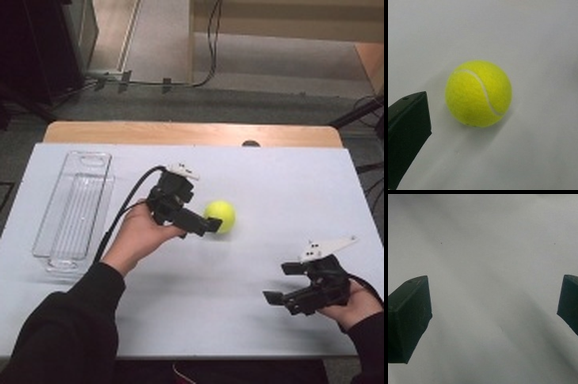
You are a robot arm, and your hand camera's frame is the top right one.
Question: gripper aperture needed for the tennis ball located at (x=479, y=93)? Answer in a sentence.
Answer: Side to side, the width of the tennis ball located at (x=479, y=93) is about 0.061 metres.

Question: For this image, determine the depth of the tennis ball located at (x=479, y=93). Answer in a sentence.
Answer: From the viewpoint of this photo, the tennis ball located at (x=479, y=93) is 0.144 metres away.

